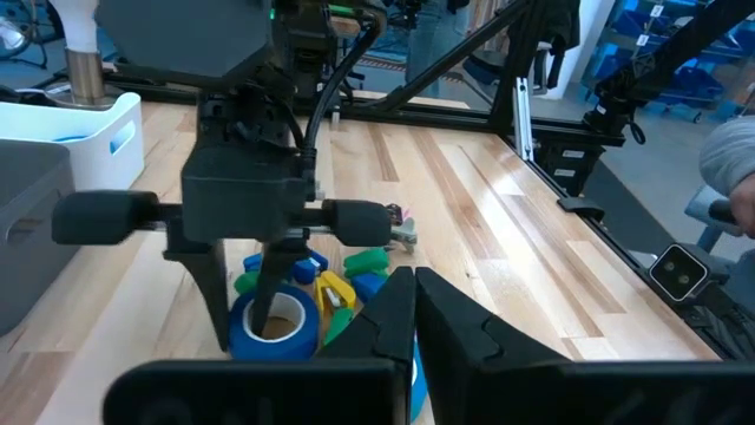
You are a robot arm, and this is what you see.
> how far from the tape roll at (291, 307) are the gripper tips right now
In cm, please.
19.2 cm
